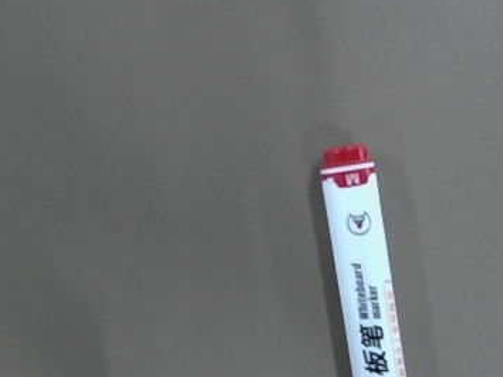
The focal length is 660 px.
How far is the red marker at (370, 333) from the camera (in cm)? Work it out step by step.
True span ≈ 1.4 cm
Edge pixels: (347, 337), (398, 329)
Span in pixels = √((398 − 347)² + (337 − 329)²) = 52 px
Distance = focal length × true span ÷ span in pixels = 660 × 1.4 ÷ 52 = 17.8 cm
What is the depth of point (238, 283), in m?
0.19
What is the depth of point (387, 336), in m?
0.18
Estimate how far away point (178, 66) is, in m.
0.19
